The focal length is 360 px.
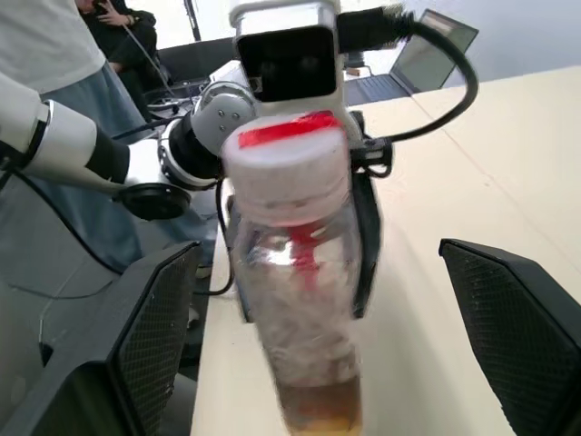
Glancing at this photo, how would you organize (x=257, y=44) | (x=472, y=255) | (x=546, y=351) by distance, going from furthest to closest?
(x=257, y=44) > (x=472, y=255) > (x=546, y=351)

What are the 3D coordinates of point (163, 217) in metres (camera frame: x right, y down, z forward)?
(-0.128, -0.002, 0.370)

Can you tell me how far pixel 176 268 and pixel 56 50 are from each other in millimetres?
1063

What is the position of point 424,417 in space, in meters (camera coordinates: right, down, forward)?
(0.104, 0.151, 0.270)

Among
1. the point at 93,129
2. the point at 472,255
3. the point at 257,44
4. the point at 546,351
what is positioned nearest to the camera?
the point at 546,351

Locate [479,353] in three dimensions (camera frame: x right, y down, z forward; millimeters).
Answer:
(47, 33, 86)

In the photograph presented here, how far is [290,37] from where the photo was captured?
0.144 meters

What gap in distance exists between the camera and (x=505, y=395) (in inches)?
2.96

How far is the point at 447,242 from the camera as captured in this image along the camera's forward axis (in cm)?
10.3

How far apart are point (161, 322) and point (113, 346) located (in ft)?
0.050

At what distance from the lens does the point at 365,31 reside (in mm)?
157

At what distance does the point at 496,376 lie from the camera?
0.259ft

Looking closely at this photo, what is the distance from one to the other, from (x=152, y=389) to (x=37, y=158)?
0.890 ft

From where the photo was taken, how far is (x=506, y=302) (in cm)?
7.5

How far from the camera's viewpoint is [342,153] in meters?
0.106

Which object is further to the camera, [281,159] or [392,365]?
[392,365]

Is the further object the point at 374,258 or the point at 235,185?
the point at 374,258

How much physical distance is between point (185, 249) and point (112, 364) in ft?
0.136

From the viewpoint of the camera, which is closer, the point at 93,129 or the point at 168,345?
the point at 168,345

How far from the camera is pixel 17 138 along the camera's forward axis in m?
0.253

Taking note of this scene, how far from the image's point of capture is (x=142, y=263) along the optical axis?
8.3cm

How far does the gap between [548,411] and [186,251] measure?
0.083m
